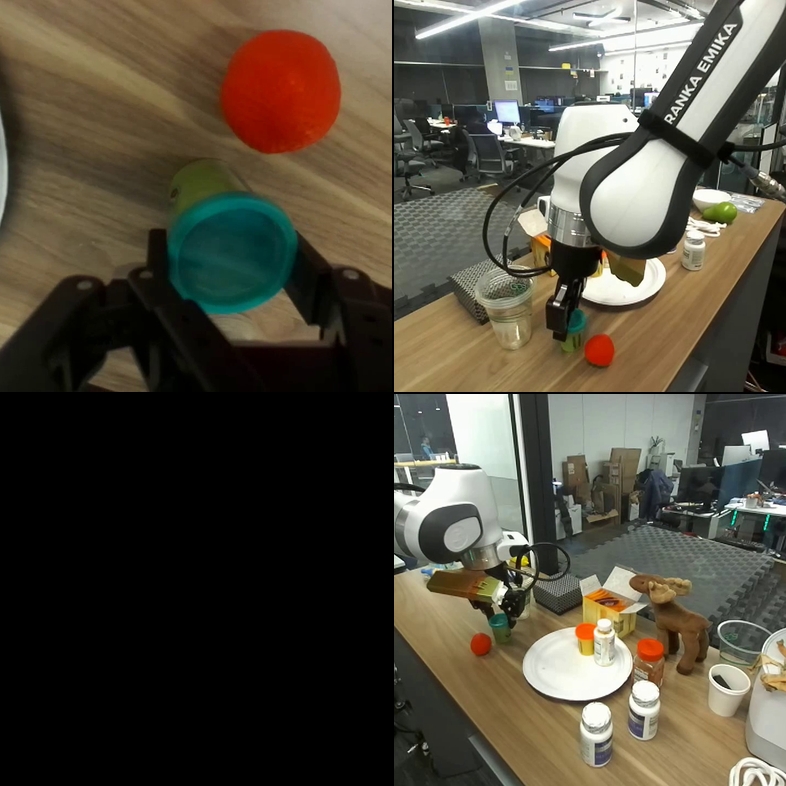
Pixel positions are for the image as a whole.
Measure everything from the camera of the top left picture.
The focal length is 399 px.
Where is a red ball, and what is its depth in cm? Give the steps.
Position in the image: (280, 91)
Opposite edges: (280, 30), (280, 153)
Size in the image = 153 - 30 = 123 px
Actual size ~ 4.3 cm
Depth = focal length * actual size / size in the image = 399 * 4.3 / 123 = 13.9 cm
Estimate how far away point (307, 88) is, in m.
0.128
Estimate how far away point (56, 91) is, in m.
0.170
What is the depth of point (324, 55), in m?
0.137
